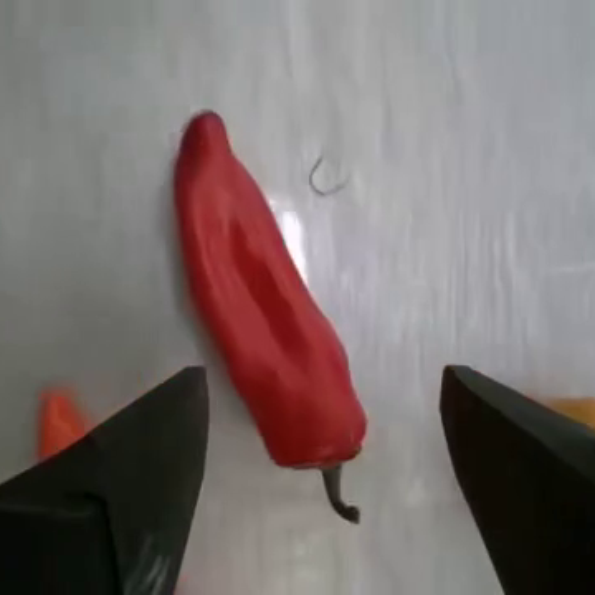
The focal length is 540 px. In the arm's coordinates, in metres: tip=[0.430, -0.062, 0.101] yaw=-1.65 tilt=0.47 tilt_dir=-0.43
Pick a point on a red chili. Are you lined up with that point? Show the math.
Red chili: at (278, 344)
Going straight down, the gripper lands at: (266, 370)
Gap right in the picture ≈ 0.004 m
Gap up in the picture ≈ 0.009 m
Picture right, in the arm's axes = (cos(yaw), sin(yaw)) = (cos(-1.65), sin(-1.65)) = (-0.079, -0.997)
Picture up, in the arm's axes = (-sin(yaw), cos(yaw)) = (0.997, -0.079)
Move = gap right * picture right + gap up * picture up = 0.004 * (-0.079, -0.997) + 0.009 * (0.997, -0.079) = (0.009, -0.005) m
New position = tip + move = (0.430, -0.062) + (0.009, -0.005) = (0.439, -0.067) m
Distance to move = sqrt(0.009^2 + (-0.005)^2) = 0.010 m
Lined up (within 0.02 m)? 0.010 < 0.02, so yes
